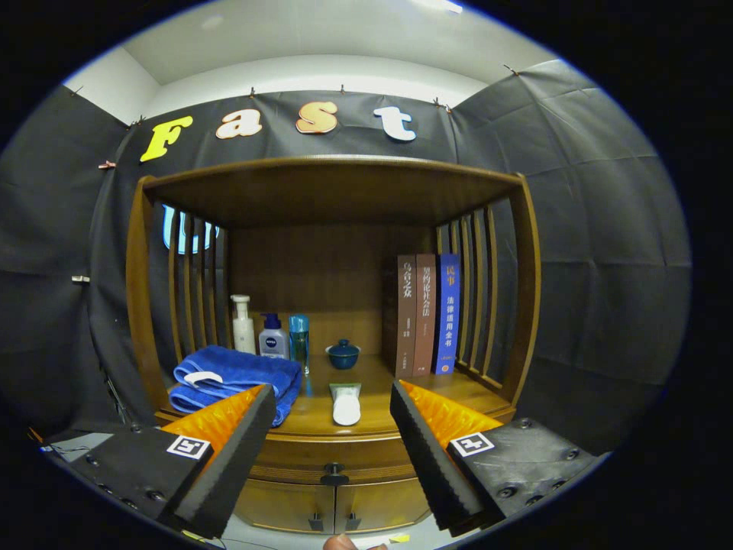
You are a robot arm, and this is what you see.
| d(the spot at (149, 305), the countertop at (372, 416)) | 37 cm |
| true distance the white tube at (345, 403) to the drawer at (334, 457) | 10 cm |
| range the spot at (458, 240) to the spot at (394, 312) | 24 cm |
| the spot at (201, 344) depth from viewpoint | 39 cm |
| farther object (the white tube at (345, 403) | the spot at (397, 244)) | the spot at (397, 244) |
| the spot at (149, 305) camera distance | 25 cm |
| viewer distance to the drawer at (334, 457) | 23 cm |
